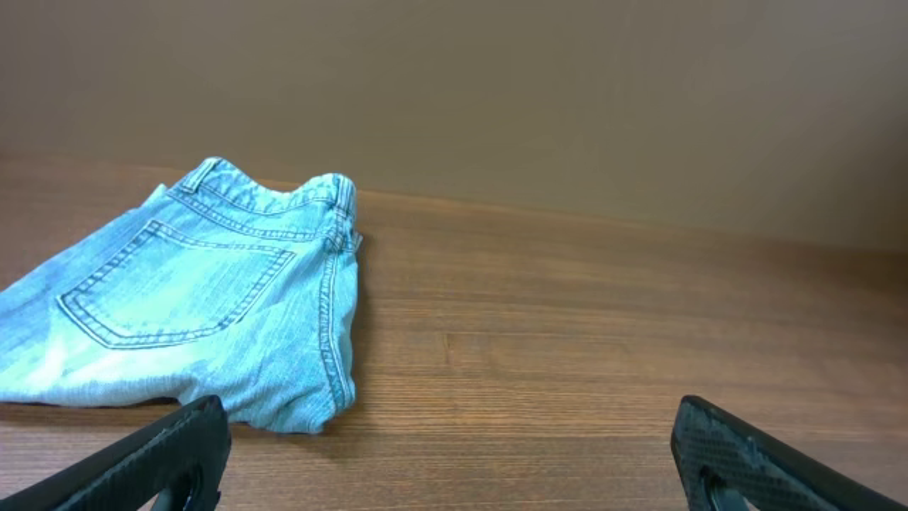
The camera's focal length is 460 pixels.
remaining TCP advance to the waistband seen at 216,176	34.7 cm
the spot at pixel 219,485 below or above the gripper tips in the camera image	below
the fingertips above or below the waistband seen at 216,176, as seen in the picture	below
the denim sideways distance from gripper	left: 18.3 cm
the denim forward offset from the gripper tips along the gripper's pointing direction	20.2 cm
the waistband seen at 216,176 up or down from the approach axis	down
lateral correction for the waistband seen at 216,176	left
